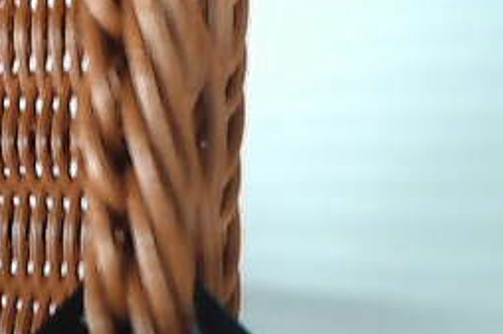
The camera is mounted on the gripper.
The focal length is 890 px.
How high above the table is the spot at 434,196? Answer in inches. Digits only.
0.0

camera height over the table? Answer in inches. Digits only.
10.6

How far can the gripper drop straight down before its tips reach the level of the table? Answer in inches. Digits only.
6.3

